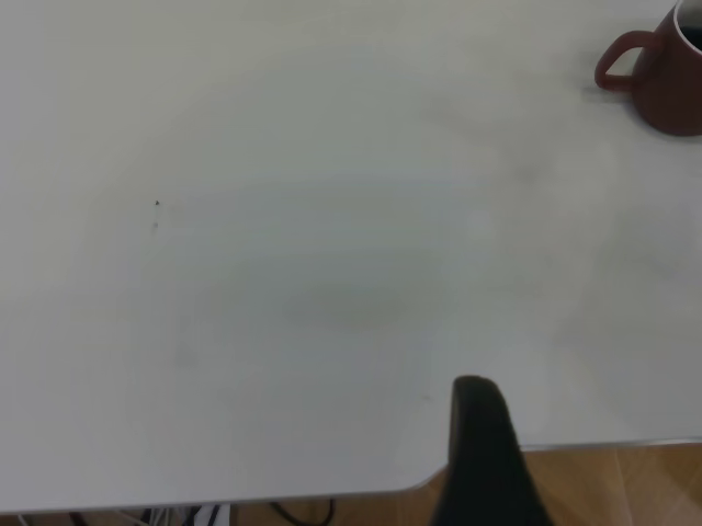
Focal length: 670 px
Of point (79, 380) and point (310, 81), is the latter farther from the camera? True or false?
true

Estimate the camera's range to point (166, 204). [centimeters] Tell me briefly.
Estimated at 54.1 cm.

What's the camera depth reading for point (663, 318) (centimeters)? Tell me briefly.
Maybe 49.1 cm.

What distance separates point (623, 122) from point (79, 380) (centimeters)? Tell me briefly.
Just about 47.4 cm.

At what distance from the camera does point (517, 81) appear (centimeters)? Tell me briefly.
Roughly 58.9 cm from the viewpoint.

